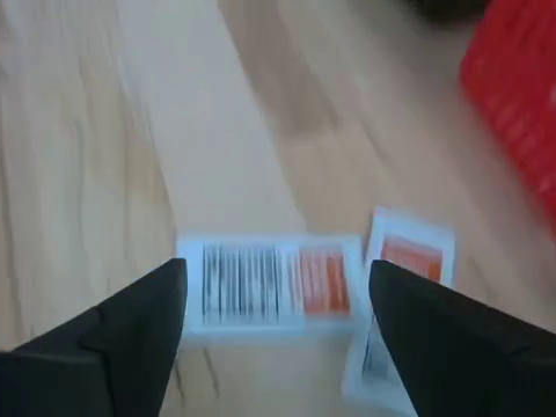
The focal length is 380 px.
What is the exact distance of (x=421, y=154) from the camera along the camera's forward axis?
161 mm

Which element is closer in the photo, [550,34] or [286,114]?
[550,34]

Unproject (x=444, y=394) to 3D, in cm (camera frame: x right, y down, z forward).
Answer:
(3.3, 3.7, 7.7)

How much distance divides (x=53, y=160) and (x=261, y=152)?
0.261 ft

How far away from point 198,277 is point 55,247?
0.051 m

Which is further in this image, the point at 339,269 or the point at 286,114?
the point at 286,114

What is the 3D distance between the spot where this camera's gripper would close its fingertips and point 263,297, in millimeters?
22

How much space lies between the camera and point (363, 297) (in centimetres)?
13.3

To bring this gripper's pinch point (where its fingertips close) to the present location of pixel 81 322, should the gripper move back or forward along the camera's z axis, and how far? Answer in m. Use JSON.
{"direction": "back", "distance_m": 0.045}

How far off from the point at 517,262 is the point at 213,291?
0.113 meters

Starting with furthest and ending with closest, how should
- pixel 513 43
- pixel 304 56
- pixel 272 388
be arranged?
1. pixel 304 56
2. pixel 513 43
3. pixel 272 388

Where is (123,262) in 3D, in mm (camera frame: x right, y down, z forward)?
(-53, 18, 125)

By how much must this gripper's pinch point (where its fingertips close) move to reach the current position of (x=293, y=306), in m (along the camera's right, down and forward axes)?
(0.005, 0.014, 0.018)

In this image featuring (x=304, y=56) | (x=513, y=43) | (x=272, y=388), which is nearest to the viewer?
(x=272, y=388)

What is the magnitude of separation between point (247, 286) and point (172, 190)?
0.149 feet

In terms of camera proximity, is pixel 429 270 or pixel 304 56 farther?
pixel 304 56

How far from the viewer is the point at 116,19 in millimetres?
167

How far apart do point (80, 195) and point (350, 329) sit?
0.106 metres

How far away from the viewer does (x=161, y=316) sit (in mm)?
81

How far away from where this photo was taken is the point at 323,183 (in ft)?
0.487

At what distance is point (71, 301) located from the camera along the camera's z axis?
0.117 meters

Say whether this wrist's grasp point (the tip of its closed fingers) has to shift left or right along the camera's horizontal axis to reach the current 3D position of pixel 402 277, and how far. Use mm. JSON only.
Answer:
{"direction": "right", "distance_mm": 30}

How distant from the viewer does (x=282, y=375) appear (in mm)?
119

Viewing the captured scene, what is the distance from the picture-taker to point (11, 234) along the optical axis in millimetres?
122

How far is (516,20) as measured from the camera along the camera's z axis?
13.4 centimetres

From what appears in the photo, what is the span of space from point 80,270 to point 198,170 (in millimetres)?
55

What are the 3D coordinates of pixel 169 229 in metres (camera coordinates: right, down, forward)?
(-0.039, 0.008, 0.132)
